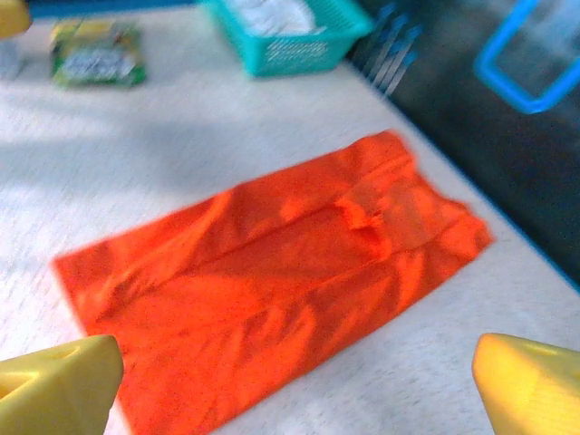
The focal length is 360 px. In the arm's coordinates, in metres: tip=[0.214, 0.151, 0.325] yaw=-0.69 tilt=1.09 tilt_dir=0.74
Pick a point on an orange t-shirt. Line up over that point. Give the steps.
Orange t-shirt: pixel (224, 298)
Going straight down, the gripper lands: below the image
Offset right in the image ≈ -0.005 m
Offset up in the image ≈ 0.138 m
Image right, in the arm's axes = (cos(yaw), sin(yaw)) = (cos(-0.69), sin(-0.69)) = (0.771, -0.637)
Image up, in the arm's axes = (-sin(yaw), cos(yaw)) = (0.637, 0.771)
Move = offset right * image right + offset up * image up = -0.005 * (0.771, -0.637) + 0.138 * (0.637, 0.771) = (0.084, 0.110) m
Goal = tip + move = (0.214, 0.151) + (0.084, 0.110) = (0.298, 0.261) m
Distance to move = sqrt(0.084^2 + 0.110^2) = 0.138 m
Lined up already (within 0.02 m)? 0.138 >= 0.02, so no
